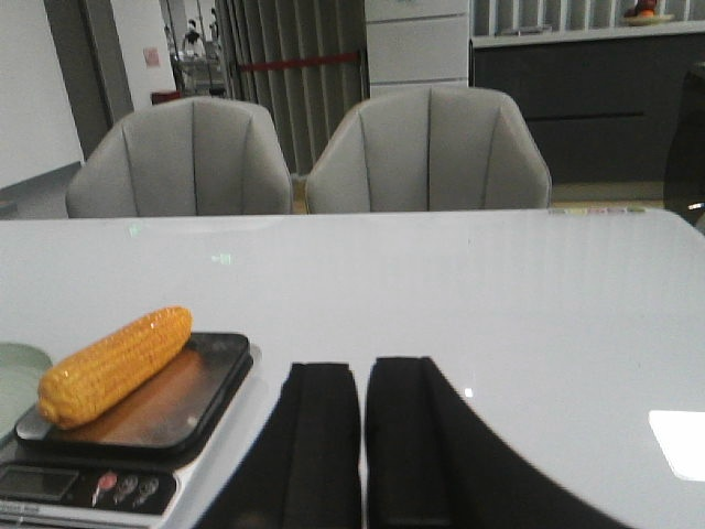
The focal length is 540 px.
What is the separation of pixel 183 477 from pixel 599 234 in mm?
624

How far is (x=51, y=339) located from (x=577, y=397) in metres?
0.52

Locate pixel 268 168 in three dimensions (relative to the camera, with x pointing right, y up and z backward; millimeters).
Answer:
(-171, 176, -1145)

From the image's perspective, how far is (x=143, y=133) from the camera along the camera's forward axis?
4.063 feet

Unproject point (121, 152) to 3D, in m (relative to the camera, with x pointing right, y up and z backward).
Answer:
(-0.510, 0.222, -1.225)

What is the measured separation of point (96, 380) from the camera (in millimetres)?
375

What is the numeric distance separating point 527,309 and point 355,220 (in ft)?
1.23

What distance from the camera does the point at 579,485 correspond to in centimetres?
34.8

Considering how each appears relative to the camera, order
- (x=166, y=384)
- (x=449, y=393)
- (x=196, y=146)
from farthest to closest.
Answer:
(x=196, y=146), (x=166, y=384), (x=449, y=393)

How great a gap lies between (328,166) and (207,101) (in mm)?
351

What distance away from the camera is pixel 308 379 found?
0.364ft

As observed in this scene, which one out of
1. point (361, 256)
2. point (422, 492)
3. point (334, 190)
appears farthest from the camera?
point (334, 190)

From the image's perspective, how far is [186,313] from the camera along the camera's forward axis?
459 millimetres

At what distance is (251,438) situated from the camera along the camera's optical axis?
41.1cm

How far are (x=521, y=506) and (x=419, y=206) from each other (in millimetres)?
1136

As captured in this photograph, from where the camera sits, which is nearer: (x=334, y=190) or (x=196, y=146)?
(x=334, y=190)

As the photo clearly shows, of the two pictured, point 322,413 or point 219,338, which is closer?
point 322,413

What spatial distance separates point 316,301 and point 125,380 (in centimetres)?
25.9

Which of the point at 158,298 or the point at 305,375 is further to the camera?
the point at 158,298

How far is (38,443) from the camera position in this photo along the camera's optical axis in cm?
37.2

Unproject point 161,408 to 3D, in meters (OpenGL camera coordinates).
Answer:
(-0.135, -0.112, -0.392)

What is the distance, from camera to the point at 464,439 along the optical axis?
0.281 feet

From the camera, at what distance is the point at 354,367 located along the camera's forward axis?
1.606 ft
